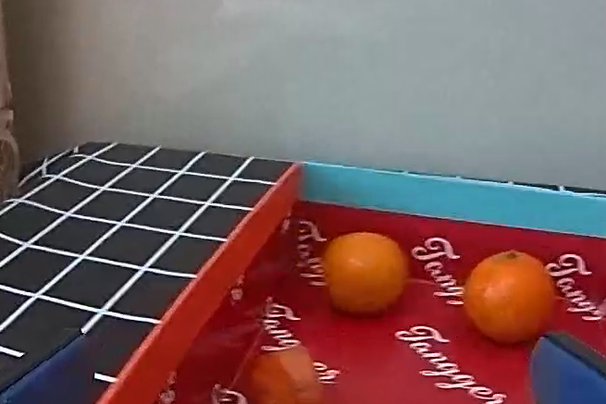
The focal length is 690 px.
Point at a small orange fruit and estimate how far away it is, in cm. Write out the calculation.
Pixel: (508, 293)
Opposite edges: (510, 251), (510, 342)
Size in pixels = 342 − 251 = 91 px
Physical size ≈ 4.0 cm
Depth = focal length × physical size / size in pixels = 690 × 4.0 / 91 = 30.3 cm
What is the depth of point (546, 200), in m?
0.328
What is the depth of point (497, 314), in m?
0.290
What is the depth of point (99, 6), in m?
0.575
